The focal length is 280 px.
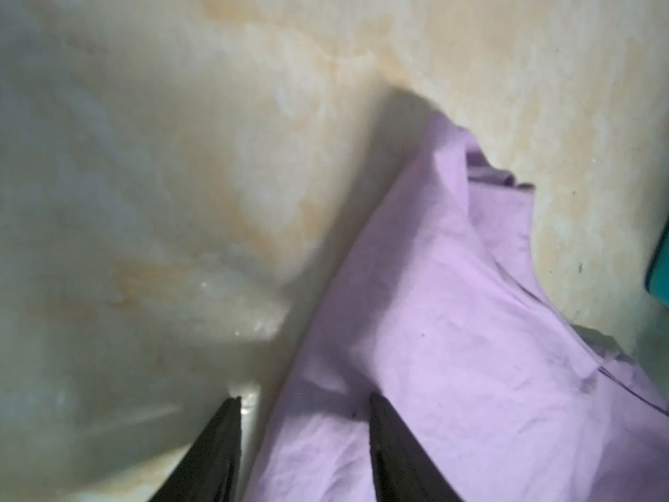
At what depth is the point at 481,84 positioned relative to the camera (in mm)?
119

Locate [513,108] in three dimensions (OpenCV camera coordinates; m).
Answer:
(0.080, -0.060, 0.133)

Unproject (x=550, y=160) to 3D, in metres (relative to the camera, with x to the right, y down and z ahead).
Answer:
(0.112, -0.045, 0.156)

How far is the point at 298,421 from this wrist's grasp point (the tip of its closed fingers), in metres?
0.006

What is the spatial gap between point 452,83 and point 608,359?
231 millimetres

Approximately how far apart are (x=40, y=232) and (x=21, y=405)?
3.9 cm

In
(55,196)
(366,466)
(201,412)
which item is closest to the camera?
(55,196)

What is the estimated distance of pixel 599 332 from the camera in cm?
22.2

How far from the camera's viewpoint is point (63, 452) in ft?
0.214

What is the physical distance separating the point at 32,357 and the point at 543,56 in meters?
0.213

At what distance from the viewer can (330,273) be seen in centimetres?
9.4

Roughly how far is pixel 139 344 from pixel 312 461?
67 millimetres

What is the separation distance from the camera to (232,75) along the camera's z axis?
70 millimetres

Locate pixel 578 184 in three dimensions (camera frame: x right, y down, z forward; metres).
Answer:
(0.142, -0.037, 0.175)

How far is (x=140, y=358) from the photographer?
7.0 cm

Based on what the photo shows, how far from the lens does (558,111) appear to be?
0.152 m

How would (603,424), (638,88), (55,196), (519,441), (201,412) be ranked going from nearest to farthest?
(55,196)
(201,412)
(519,441)
(638,88)
(603,424)

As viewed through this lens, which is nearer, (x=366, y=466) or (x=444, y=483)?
(x=444, y=483)

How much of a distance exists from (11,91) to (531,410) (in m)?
0.230

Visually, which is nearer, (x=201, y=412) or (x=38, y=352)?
(x=38, y=352)

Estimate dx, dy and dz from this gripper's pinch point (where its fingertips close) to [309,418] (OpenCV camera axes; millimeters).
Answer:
(-2, 2, -1)

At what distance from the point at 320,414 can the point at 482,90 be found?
0.134 meters

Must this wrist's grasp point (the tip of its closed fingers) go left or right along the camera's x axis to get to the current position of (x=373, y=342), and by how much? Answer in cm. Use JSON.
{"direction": "right", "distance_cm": 2.0}

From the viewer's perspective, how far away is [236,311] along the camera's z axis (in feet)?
0.260

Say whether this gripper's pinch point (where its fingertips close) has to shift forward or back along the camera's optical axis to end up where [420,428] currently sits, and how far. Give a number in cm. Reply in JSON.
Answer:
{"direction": "forward", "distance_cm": 2.2}

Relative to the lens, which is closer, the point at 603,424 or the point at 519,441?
the point at 519,441

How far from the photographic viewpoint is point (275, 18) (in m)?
0.074
